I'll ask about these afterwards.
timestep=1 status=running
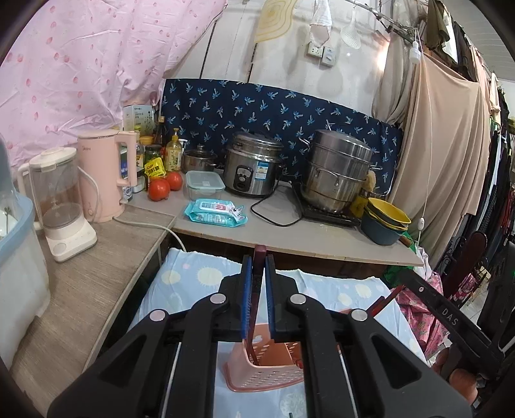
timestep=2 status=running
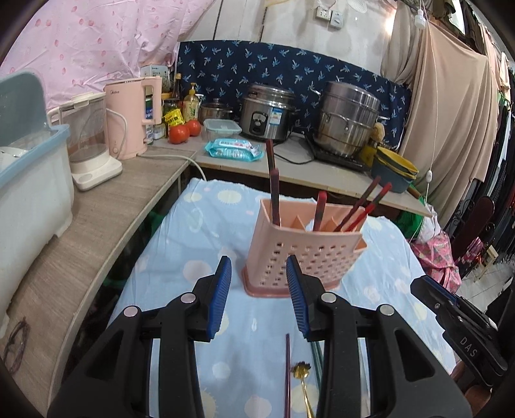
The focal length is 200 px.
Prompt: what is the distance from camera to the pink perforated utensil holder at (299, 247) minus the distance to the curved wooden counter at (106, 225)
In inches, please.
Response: about -1.8 inches

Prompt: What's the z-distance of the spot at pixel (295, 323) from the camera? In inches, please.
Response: about 10.3 inches

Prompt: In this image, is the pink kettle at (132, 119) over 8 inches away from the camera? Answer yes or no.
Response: yes

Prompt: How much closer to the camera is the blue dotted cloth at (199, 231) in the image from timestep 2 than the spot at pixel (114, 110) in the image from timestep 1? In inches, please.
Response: 8.4 inches

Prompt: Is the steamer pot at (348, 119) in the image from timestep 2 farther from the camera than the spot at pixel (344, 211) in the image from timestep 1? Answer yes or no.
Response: no

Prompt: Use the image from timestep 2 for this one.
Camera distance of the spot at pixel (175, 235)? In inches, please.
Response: about 13.9 inches

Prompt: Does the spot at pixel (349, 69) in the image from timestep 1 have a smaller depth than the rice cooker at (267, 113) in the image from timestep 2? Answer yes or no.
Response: no

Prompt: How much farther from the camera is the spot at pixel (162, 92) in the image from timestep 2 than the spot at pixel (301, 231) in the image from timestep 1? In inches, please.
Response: 6.4 inches

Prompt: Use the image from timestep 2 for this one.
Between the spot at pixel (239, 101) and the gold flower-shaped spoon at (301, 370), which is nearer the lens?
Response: the gold flower-shaped spoon at (301, 370)

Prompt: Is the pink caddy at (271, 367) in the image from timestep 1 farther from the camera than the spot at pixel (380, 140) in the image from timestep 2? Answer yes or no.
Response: no

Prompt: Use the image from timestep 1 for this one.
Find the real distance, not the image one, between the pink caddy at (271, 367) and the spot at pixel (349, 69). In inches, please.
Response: about 54.8 inches

